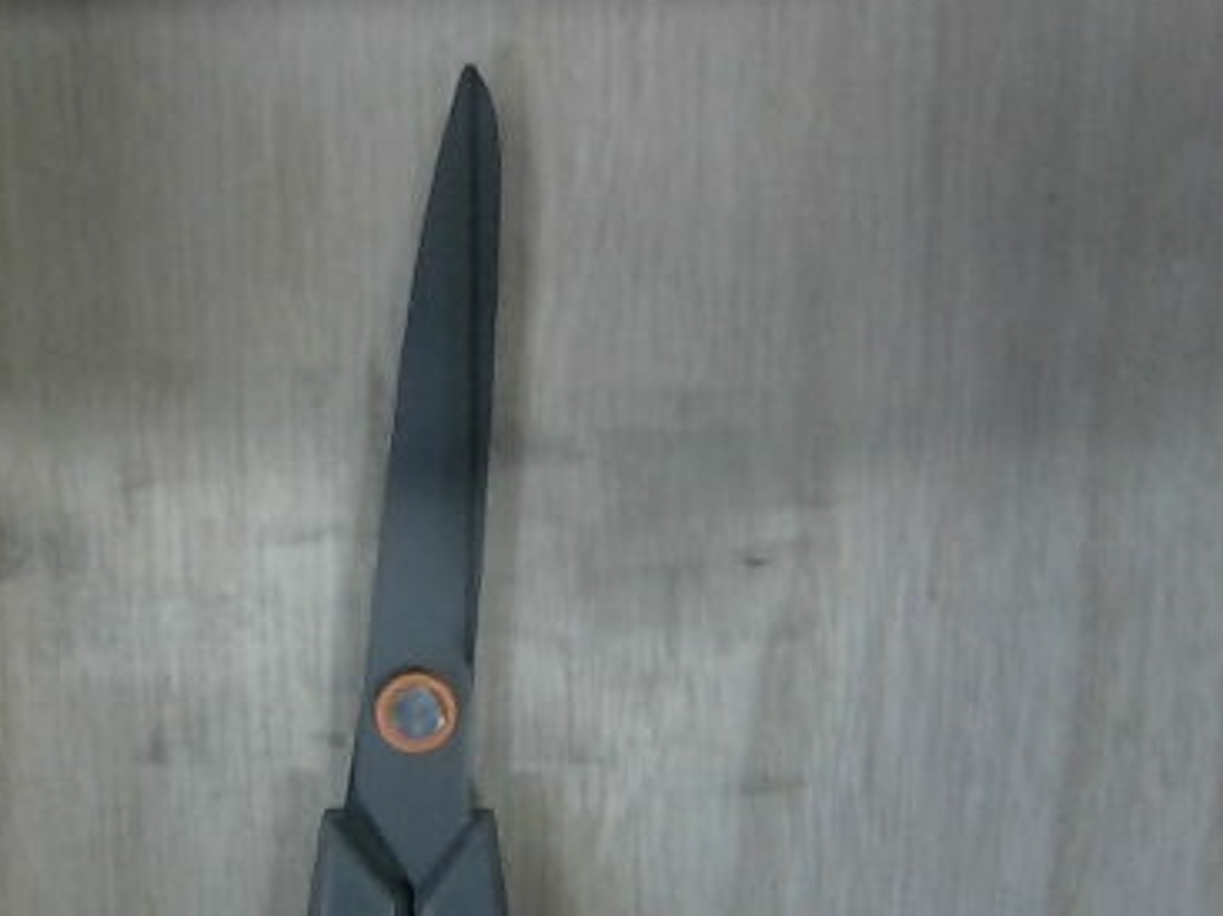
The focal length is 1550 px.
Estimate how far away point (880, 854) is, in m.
0.213
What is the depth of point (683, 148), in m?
0.196
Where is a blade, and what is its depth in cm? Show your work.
Location: (426, 590)
Edge pixels: (406, 870), (446, 129)
Apparent size = √((446 − 406)² + (870 − 129)²) = 742 px
Physical size ≈ 9.6 cm
Depth = focal length × physical size ÷ apparent size = 1550 × 9.6 ÷ 742 = 20.1 cm
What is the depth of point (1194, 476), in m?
0.205
